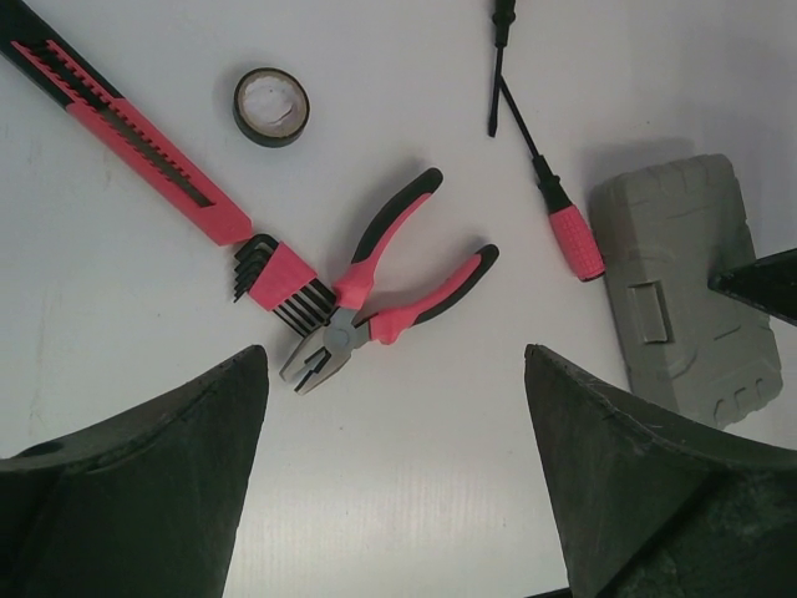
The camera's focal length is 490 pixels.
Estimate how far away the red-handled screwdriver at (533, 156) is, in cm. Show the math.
Physical span: about 15.1 cm
Edges: (500, 89), (595, 278)
Span in pixels = sqrt((595 - 500)^2 + (278 - 89)^2) = 212 px
Distance from the camera = focal length * physical span / span in pixels = 490 * 15.1 / 212 = 34.9 cm
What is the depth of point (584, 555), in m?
0.102
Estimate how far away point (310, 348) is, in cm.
26.9
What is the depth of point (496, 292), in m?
0.334
